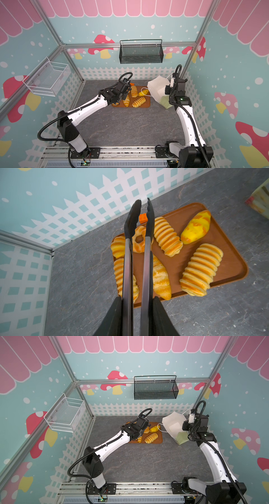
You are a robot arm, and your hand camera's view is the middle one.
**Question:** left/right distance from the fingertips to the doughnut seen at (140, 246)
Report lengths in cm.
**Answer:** right: 1.9 centimetres

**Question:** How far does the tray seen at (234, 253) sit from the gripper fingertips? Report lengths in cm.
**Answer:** 33.4 centimetres

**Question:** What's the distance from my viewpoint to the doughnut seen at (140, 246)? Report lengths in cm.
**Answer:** 34.1 centimetres

